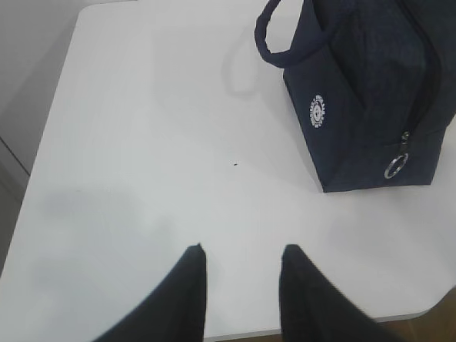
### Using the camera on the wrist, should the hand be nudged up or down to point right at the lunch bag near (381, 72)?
Up.

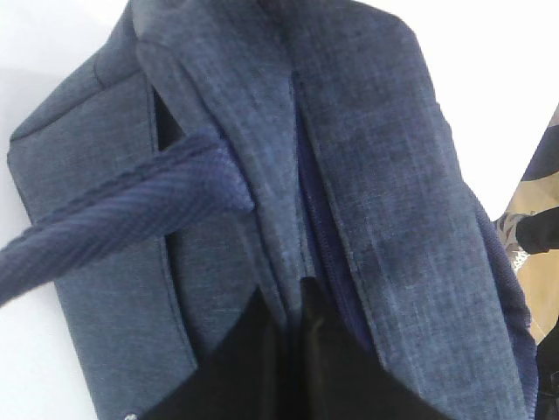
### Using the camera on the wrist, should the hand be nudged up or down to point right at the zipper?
Up.

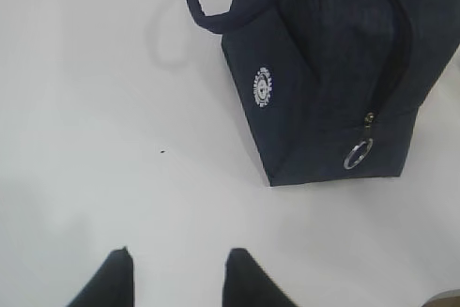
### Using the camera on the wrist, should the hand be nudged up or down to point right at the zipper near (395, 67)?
Up.

